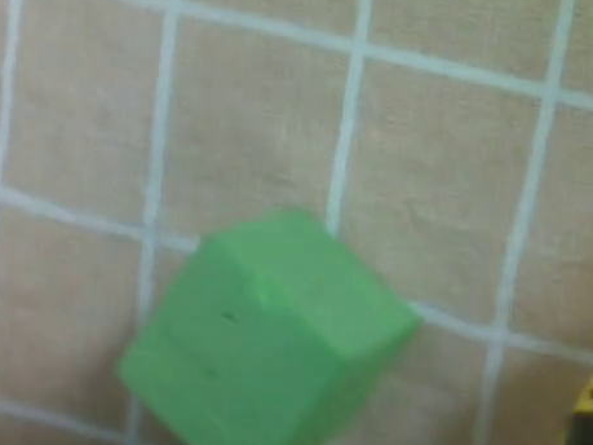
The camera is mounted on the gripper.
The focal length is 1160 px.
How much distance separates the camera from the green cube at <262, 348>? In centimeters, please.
21 cm
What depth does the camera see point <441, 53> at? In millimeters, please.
220 mm
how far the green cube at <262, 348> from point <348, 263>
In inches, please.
1 in
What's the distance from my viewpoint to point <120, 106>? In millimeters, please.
254 mm
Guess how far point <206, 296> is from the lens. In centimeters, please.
21 cm
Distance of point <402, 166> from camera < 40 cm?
yes
